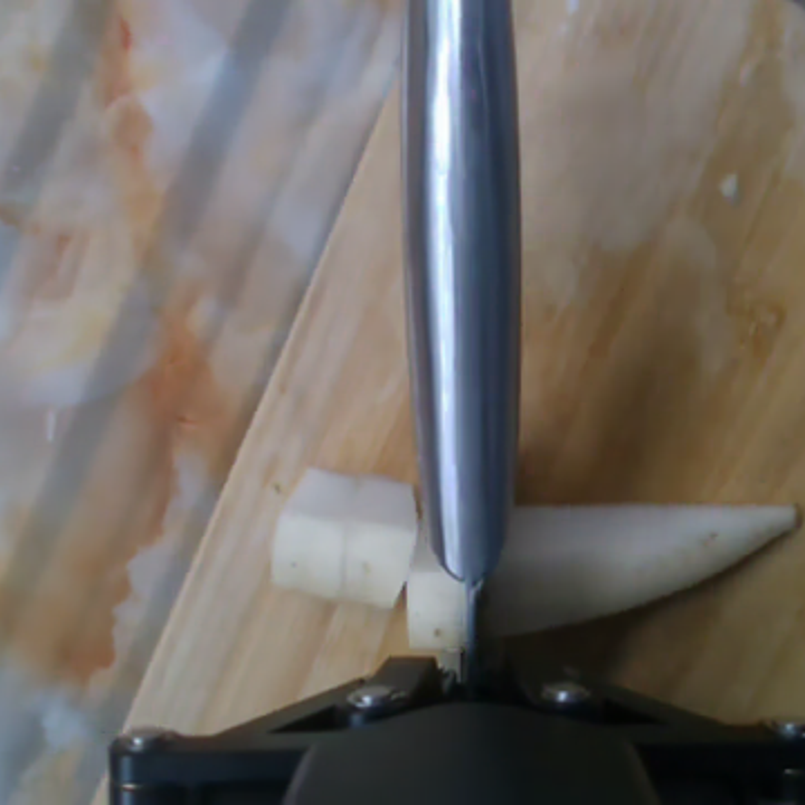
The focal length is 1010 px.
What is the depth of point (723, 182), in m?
0.26
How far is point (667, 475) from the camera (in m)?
0.28
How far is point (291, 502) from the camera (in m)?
0.25
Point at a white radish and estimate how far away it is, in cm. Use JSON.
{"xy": [343, 537], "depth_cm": 24.2}
